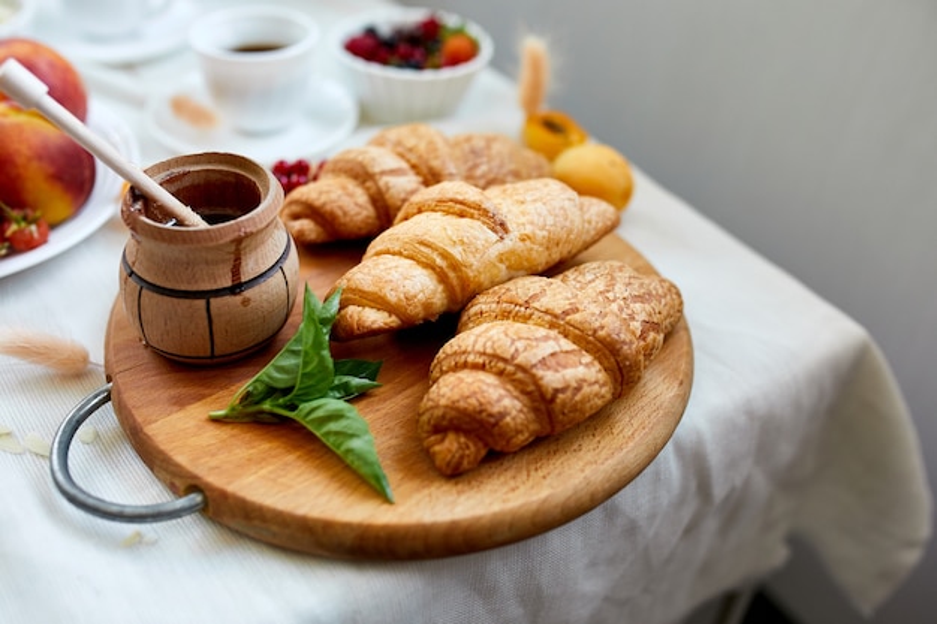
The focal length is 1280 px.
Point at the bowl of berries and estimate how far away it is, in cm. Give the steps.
Pixel: (409, 62)
Opposite edges: (339, 63), (490, 60)
Size in pixels = sqrt((490 - 339)^2 + (63 - 60)^2) = 151 px
True size ≈ 9.9 cm
Distance from the camera = focal length * true size / size in pixels = 1280 * 9.9 / 151 = 83.9 cm
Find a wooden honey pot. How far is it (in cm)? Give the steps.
Pixel: (208, 261)
Opposite edges: (199, 364), (219, 153)
Size in pixels = sqrt((219 - 199)^2 + (364 - 153)^2) = 212 px
True size ≈ 9.8 cm
Distance from the camera = focal length * true size / size in pixels = 1280 * 9.8 / 212 = 59.2 cm
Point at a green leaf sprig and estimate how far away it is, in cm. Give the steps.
Pixel: (316, 392)
Opposite edges: (285, 346), (391, 502)
Size in pixels = sqrt((391 - 285)^2 + (502 - 346)^2) = 189 px
True size ≈ 8.6 cm
Distance from the camera = focal length * true size / size in pixels = 1280 * 8.6 / 189 = 58.2 cm
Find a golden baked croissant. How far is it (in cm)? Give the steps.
Pixel: (464, 250)
Opposite edges: (342, 301), (599, 199)
Size in pixels = sqrt((599 - 342)^2 + (301 - 199)^2) = 277 px
True size ≈ 13.6 cm
Distance from the camera = focal length * true size / size in pixels = 1280 * 13.6 / 277 = 62.8 cm
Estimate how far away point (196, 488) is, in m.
0.56
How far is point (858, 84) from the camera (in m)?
0.84
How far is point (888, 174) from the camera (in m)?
0.84
